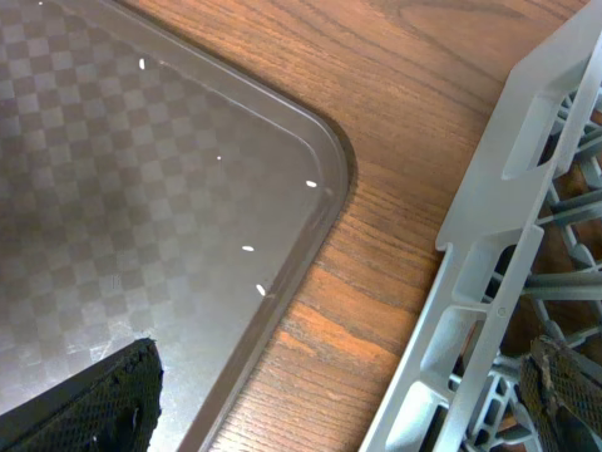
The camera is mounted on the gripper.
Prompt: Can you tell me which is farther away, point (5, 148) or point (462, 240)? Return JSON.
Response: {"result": "point (5, 148)"}

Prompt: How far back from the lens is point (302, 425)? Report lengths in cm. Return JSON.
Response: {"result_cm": 24.1}

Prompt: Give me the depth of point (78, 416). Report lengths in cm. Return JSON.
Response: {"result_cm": 6.7}

